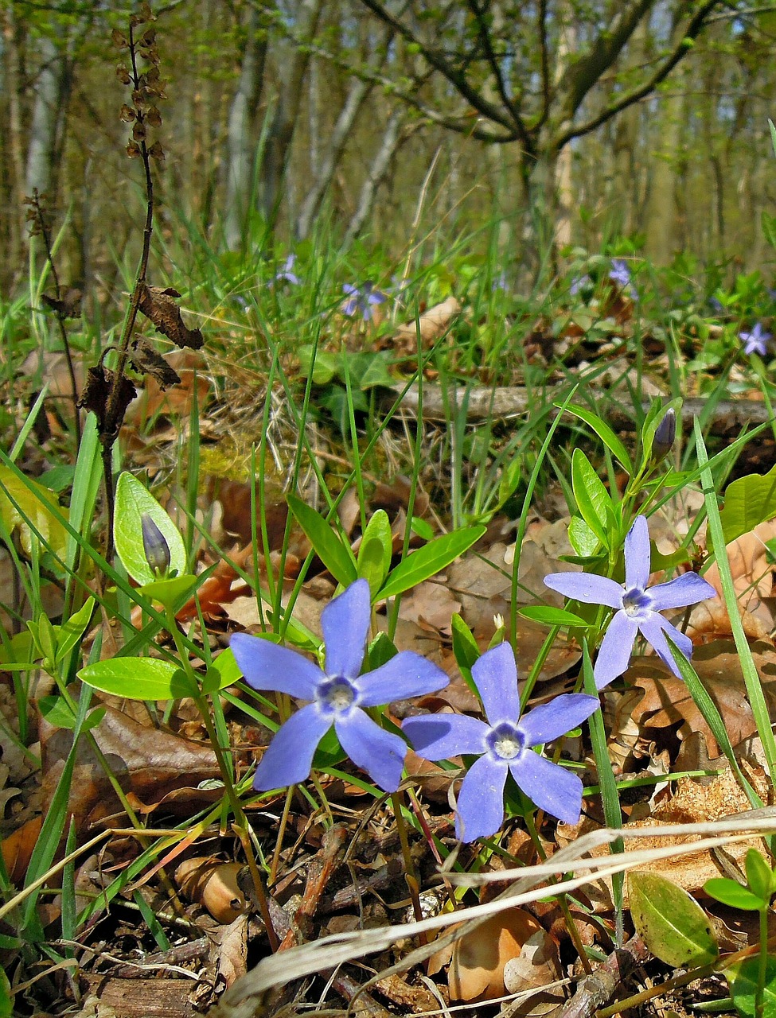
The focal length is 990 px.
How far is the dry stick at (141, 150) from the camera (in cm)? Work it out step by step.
Opposite edges: (134, 13), (110, 561)
Real size ≈ 11.0 cm
Size in pixels = √((134 − 110)² + (561 − 13)²) = 549 px
Distance = focal length × real size / size in pixels = 990 × 11.0 / 549 = 19.8 cm
